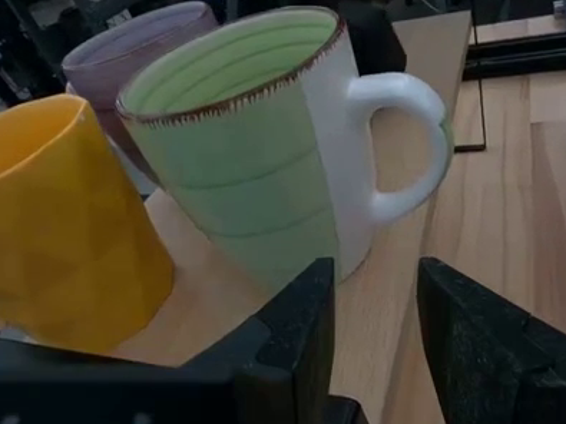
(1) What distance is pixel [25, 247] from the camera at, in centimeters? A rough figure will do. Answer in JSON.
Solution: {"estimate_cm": 18}
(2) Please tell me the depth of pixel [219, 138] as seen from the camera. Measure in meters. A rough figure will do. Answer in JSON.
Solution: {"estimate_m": 0.14}
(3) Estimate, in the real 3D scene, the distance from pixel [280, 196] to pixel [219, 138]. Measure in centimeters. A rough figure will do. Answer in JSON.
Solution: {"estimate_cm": 3}
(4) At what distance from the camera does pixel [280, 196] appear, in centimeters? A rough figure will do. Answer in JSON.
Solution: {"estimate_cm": 16}
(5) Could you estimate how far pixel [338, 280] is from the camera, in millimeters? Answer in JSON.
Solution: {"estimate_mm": 202}
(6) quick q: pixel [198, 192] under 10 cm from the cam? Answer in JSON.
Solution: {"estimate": false}
